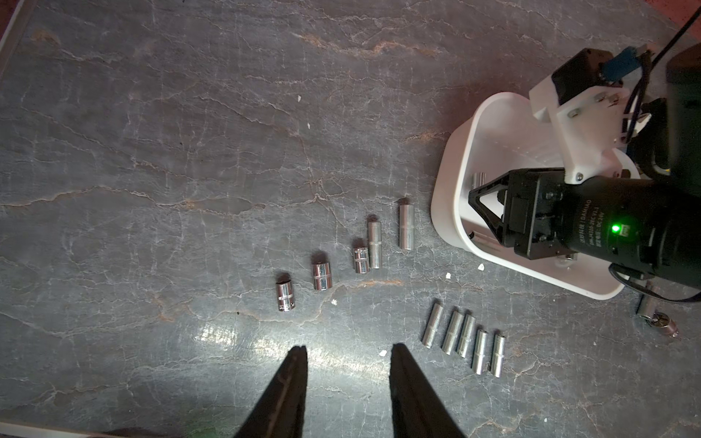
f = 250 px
1. Using column numbers that increase to the right, is the column of the long socket @ [456, 320] the smaller number compared with the short socket @ [320, 268]?
No
2. Tap the long socket @ [456, 320] on its left side, camera view. Does the long socket @ [456, 320] end up closer or farther, relative to the short socket @ [320, 268]?
Farther
